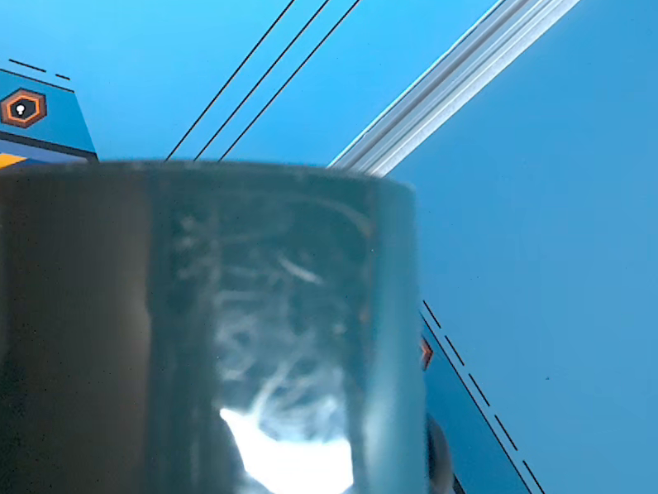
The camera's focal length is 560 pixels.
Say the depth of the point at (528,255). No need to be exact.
0.69 m
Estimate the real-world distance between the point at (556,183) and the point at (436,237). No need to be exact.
0.14 m
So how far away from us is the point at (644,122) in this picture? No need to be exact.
0.64 m
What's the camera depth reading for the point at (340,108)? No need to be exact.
0.70 m
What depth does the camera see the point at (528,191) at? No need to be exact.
0.70 m
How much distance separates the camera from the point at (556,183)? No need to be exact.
0.68 m
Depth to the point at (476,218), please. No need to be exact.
0.72 m
